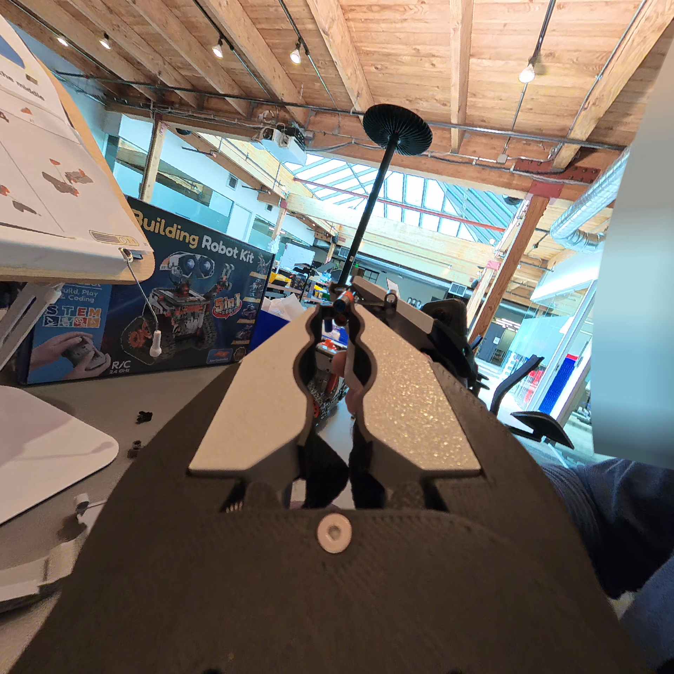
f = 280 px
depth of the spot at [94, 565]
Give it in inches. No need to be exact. About 2 inches.
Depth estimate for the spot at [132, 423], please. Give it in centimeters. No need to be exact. About 31 centimeters.
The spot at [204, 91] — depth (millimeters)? About 4368 millimeters.
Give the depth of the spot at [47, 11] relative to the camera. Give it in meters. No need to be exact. About 3.85 meters.
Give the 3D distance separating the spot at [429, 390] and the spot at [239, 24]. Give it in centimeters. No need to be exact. About 474 centimeters.
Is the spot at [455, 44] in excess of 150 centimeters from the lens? Yes.
